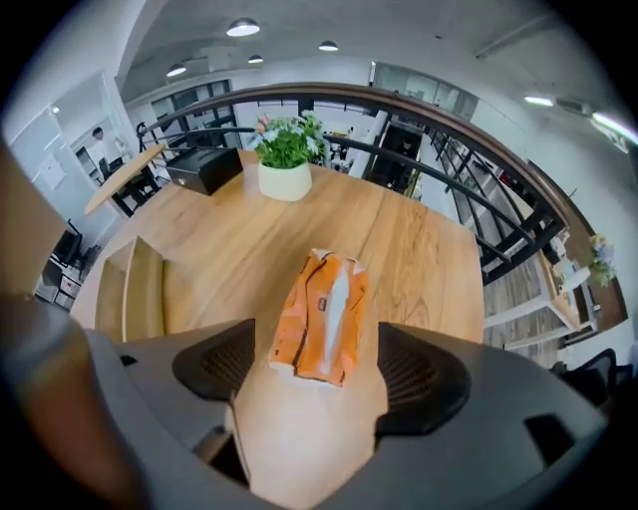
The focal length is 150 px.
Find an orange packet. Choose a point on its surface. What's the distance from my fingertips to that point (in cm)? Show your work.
Where the fingertips would meet: at (305, 322), depth ≈ 10.7 cm
Orange packet: at (322, 315), depth ≈ 14.1 cm
Ahead = object depth - fingertip depth = 14.1 - 10.7 = 3.4 cm
Right of the fingertips ≈ 1.4 cm
Down from the fingertips ≈ 1.0 cm
Straight-line distance = √(ahead² + right² + down²) = √(3.4² + 1.4² + 1.0²) = 3.8 cm
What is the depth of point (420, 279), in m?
0.248
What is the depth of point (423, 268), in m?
0.261
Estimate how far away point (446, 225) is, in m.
0.331
